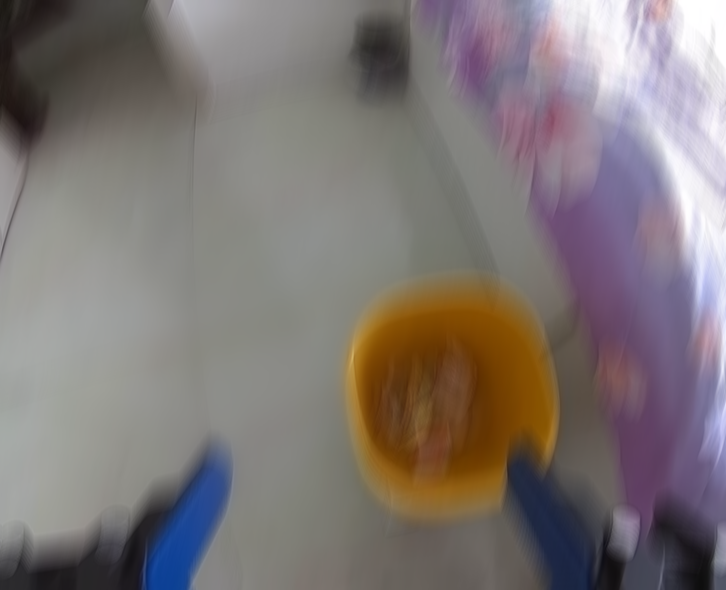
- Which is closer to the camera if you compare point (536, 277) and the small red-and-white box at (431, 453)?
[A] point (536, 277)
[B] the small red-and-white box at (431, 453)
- B
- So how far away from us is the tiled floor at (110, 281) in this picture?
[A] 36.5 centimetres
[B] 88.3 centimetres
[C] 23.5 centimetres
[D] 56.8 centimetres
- B
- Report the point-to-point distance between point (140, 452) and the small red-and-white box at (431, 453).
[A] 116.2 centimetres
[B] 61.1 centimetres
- B
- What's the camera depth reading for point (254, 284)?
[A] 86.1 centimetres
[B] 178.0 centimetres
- A
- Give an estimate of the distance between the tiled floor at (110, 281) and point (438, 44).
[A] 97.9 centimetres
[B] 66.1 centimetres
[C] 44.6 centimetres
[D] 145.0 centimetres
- A
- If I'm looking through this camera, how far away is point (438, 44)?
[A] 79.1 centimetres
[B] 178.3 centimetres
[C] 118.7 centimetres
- A
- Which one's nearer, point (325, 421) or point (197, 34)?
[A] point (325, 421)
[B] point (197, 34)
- A
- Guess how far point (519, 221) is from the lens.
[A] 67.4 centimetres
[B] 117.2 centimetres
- A
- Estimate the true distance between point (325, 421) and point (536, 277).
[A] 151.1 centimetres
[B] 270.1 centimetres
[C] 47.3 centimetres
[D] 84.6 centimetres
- C
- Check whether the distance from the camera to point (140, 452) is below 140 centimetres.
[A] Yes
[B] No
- A
